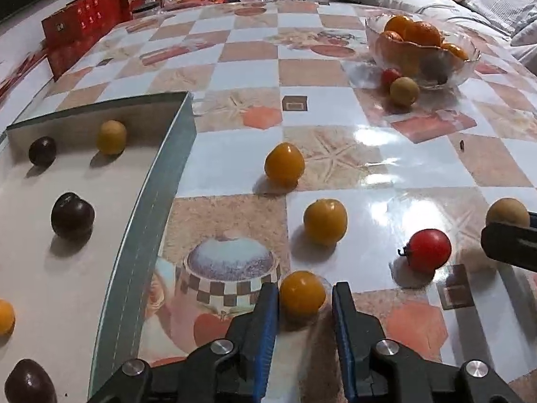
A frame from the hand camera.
width of the orange fruit @ (302, 291) = 1.9cm
the orange fruit @ (302, 291) camera depth = 11.6cm
true width of the yellow-orange tomato @ (325, 218) = 2.1cm
the yellow-orange tomato @ (325, 218) to the orange fruit @ (302, 291) straight line = 3.7cm
the yellow-orange tomato @ (325, 218) depth estimate = 13.6cm
